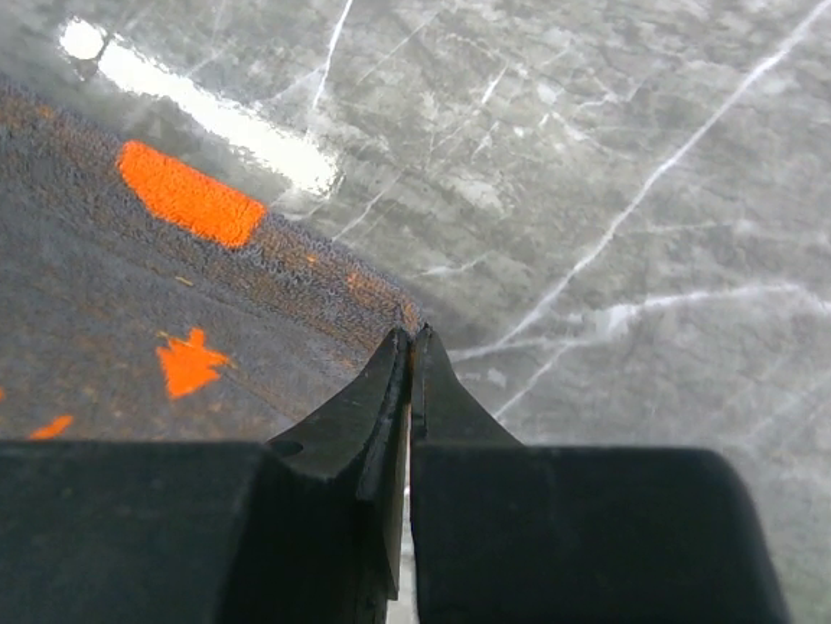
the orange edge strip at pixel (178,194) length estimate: 5.3cm
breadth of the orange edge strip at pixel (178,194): 2.1cm
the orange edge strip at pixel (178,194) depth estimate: 20.4cm
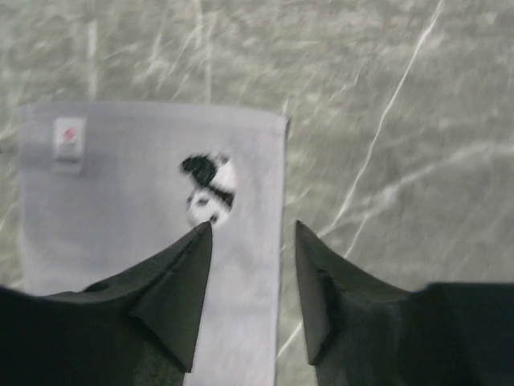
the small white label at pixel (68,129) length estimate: 4.9cm
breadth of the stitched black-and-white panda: 4.0cm
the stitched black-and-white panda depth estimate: 26.8cm
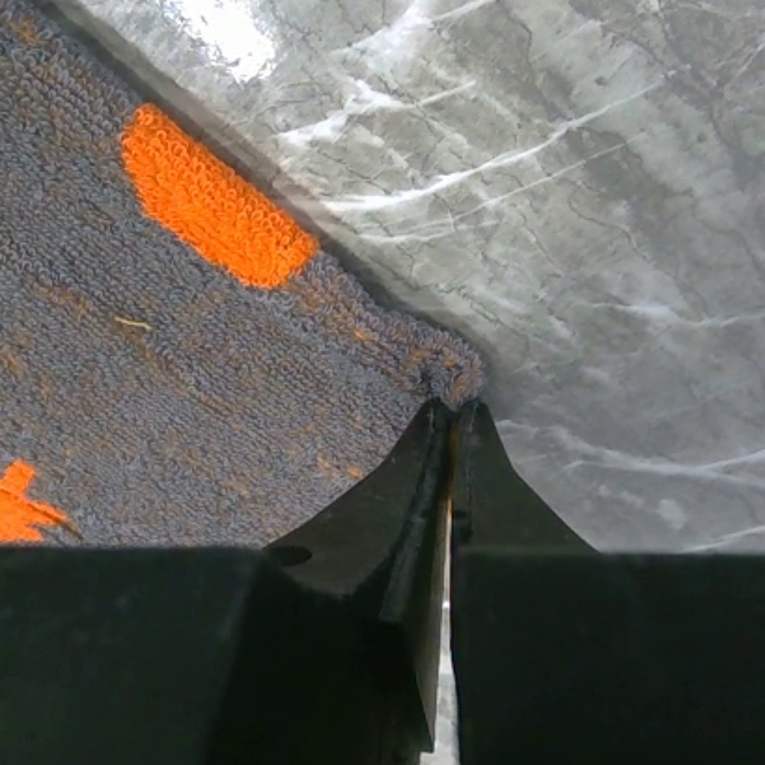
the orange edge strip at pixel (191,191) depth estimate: 12.9cm
